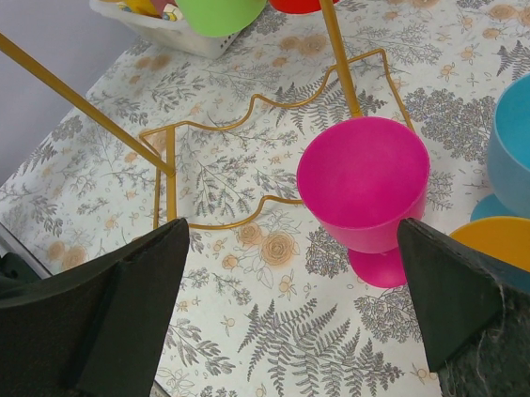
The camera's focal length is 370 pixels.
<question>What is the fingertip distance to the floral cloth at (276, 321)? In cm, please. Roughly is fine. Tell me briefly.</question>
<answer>Around 25 centimeters to the floral cloth.</answer>
